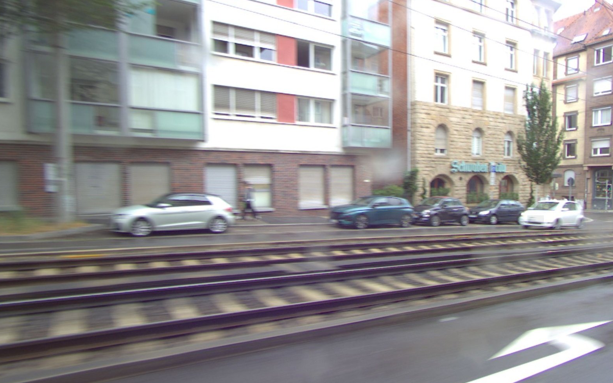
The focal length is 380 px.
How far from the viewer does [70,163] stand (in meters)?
15.4

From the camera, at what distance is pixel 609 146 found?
4160 centimetres

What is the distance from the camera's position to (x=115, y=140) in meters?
16.2

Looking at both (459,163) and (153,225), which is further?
(459,163)

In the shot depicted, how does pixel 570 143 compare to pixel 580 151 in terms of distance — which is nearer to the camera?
pixel 580 151

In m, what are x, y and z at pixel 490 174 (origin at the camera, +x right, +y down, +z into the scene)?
(12.17, -1.04, 25.23)

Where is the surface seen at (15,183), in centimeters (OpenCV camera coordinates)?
(-1102, -27, 1477)

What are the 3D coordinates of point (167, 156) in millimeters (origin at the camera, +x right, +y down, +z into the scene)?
(-6195, -1479, 17281)

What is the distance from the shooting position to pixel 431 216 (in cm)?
1944

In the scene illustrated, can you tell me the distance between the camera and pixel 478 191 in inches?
1120

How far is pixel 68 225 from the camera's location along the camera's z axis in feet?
41.6

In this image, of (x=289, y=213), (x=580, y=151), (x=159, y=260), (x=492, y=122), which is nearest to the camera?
(x=159, y=260)

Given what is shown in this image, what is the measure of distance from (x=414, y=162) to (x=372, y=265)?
18.0 meters

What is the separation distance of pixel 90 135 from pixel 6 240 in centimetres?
574

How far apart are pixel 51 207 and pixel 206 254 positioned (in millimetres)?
9972

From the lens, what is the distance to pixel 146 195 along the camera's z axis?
17054 millimetres

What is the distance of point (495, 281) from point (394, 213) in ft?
35.7

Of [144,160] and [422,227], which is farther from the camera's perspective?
[422,227]

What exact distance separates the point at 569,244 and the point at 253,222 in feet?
38.5

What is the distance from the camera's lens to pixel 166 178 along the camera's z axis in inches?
687

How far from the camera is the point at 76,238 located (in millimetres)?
11951

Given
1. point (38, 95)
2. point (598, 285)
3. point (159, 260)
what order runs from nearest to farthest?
point (598, 285) → point (159, 260) → point (38, 95)

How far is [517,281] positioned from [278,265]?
461 centimetres
